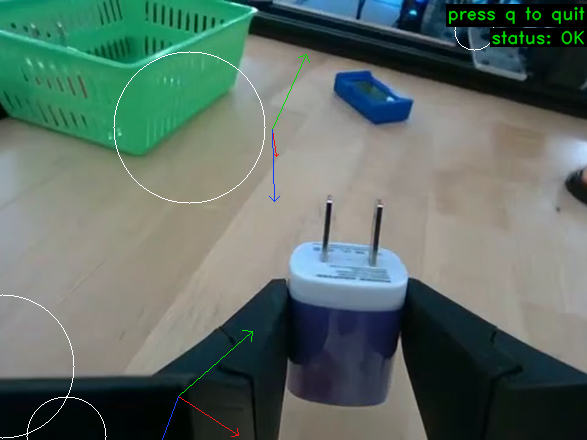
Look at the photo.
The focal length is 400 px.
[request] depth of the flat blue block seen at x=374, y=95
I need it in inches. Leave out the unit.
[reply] 12.2
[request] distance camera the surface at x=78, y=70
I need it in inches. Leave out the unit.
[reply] 7.5
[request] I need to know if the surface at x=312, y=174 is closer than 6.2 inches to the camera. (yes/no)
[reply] no
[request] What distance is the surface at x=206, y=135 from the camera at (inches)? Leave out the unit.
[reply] 10.0
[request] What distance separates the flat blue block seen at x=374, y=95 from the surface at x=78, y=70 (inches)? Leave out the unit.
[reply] 8.1
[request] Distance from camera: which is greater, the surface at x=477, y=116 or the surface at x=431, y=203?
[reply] surface at x=477, y=116
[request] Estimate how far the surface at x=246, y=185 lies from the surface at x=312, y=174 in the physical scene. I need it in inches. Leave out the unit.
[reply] 1.6
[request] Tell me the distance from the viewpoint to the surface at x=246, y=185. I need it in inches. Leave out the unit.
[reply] 8.6
